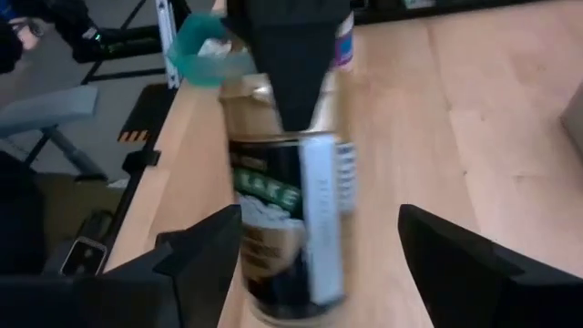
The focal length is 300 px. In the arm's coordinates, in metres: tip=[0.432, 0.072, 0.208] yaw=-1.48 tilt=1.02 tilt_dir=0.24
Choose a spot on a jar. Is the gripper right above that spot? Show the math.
Jar: pixel (287, 219)
Spot straight below the gripper: (327, 228)
Gap right in the picture ≈ -0.016 m
Gap up in the picture ≈ 0.003 m
Picture right, in the arm's axes = (cos(yaw), sin(yaw)) = (cos(-1.48), sin(-1.48)) = (0.091, -0.996)
Picture up, in the arm's axes = (-sin(yaw), cos(yaw)) = (0.996, 0.091)
Move = gap right × picture right + gap up × picture up = -0.016 × (0.091, -0.996) + 0.003 × (0.996, 0.091) = (0.002, 0.016) m
New position = tip + move = (0.432, 0.072) + (0.002, 0.016) = (0.434, 0.088) m
Length of the move = √(0.002² + 0.016²) = 0.016 m
Lined up (within 0.02 m)? 0.016 < 0.02, so yes
